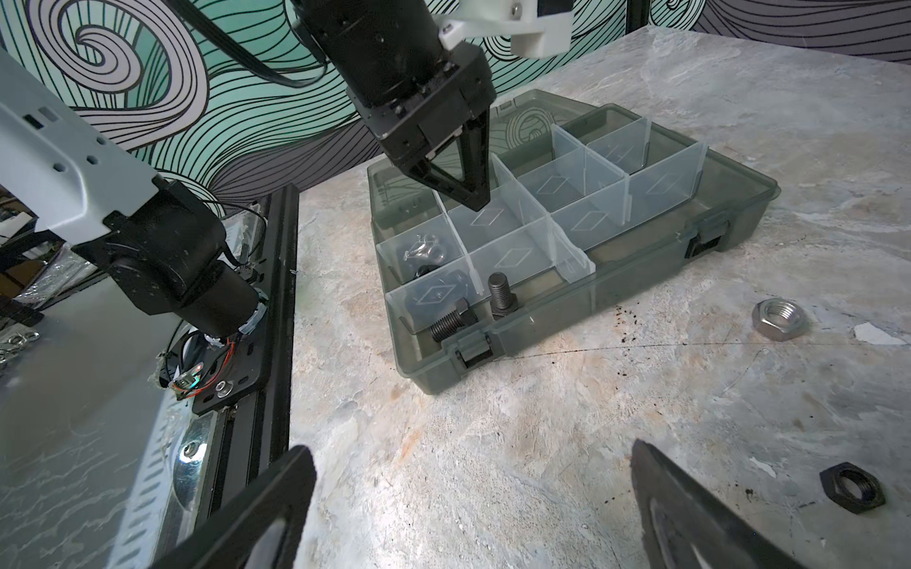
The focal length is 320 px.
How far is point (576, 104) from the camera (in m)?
0.423
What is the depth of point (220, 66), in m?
0.467
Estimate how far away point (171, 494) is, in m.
0.256
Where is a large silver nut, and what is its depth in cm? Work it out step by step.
Location: (779, 318)
Edges: (780, 298), (780, 341)
Size in pixels = 341 − 298 = 43 px
Actual size ≈ 2.7 cm
Depth = focal length × actual size ÷ size in pixels = 320 × 2.7 ÷ 43 = 20.1 cm
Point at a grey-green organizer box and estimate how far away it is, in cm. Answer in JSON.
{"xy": [640, 257], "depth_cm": 22.4}
